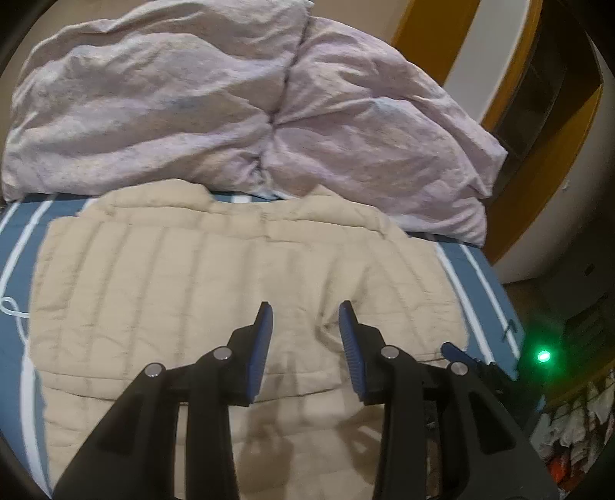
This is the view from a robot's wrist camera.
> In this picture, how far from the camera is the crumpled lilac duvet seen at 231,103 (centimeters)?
27.8 cm.
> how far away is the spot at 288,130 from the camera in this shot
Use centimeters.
34.7 cm.
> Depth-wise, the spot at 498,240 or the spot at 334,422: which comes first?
The spot at 334,422.
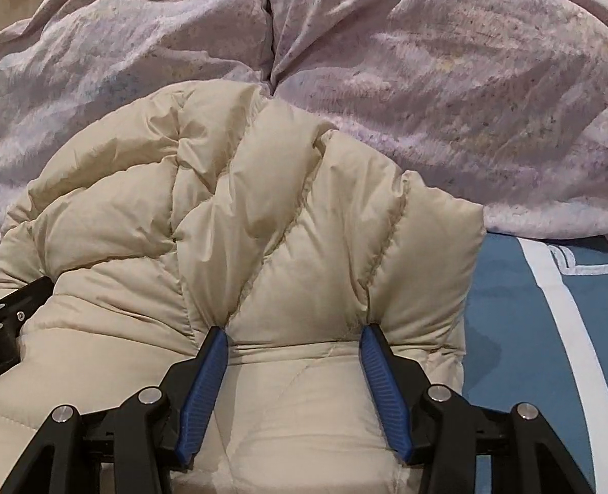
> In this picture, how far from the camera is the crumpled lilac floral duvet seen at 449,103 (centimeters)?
19.4 cm.
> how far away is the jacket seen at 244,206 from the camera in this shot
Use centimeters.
11.0 cm.
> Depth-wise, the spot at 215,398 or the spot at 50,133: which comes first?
The spot at 215,398.
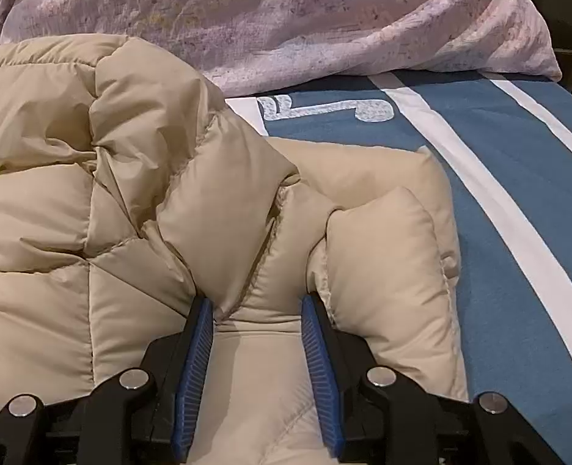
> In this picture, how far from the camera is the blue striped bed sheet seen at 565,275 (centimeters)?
16.1 cm.
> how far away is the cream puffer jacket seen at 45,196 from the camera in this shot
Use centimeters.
9.5 cm.
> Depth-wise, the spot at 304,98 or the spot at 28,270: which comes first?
The spot at 28,270.
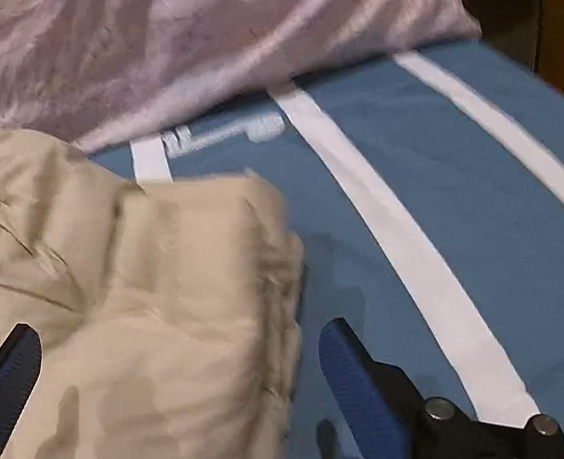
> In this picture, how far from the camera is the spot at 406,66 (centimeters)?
35.6 cm.
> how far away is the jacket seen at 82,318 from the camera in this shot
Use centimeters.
15.0 cm.
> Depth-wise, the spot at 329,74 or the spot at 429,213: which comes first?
The spot at 429,213.
